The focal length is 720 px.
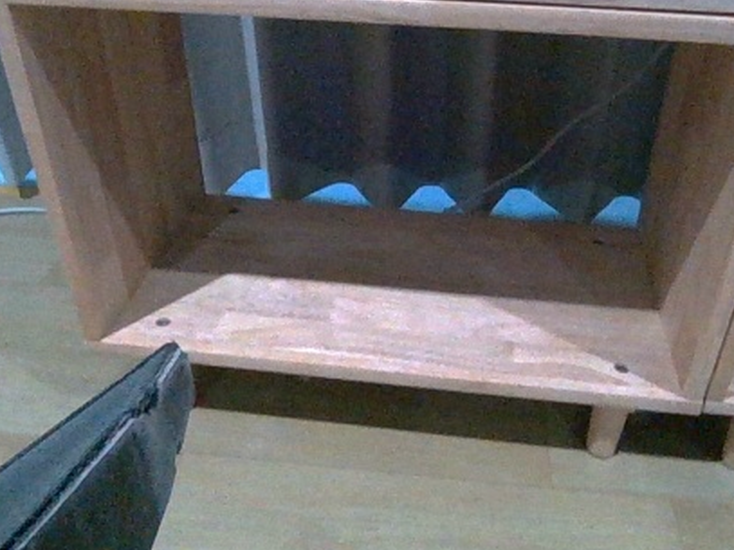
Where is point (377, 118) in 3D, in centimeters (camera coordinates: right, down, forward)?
(1.3, -18.6, 84.5)

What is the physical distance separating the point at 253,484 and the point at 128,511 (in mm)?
687

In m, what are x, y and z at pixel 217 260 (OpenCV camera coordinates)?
(-0.165, -0.017, 0.811)

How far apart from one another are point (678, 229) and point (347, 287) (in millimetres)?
338

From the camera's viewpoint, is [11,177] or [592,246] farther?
[11,177]

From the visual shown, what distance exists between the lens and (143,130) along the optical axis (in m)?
0.73

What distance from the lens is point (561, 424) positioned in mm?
789

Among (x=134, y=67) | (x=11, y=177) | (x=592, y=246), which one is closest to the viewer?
(x=134, y=67)

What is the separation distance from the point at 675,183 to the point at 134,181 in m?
0.53

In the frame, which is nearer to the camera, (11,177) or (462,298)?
(462,298)

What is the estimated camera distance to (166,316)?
740 millimetres

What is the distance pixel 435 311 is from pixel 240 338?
0.20m

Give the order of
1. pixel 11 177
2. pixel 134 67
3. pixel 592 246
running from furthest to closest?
pixel 11 177 → pixel 592 246 → pixel 134 67

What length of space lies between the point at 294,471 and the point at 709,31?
22.15 inches

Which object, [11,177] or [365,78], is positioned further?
[11,177]

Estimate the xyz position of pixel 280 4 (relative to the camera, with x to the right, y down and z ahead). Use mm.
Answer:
(-54, -170, 443)

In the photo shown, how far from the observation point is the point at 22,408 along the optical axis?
0.81 m

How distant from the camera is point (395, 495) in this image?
726 millimetres

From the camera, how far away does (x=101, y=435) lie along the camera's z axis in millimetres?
82

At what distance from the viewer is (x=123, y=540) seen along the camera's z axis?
87 millimetres

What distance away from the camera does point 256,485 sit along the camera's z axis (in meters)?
0.74

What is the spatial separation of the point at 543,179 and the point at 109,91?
19.79 inches

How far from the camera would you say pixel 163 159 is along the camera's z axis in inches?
30.94
